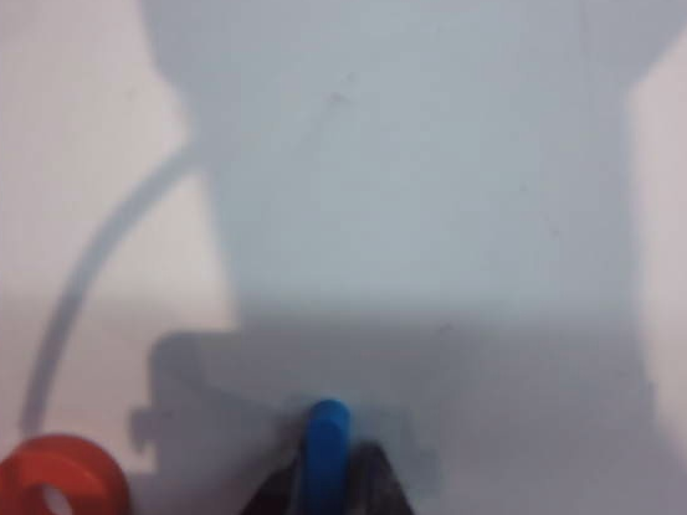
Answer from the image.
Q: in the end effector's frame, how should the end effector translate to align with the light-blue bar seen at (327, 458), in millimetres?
left by 1 mm, up by 5 mm
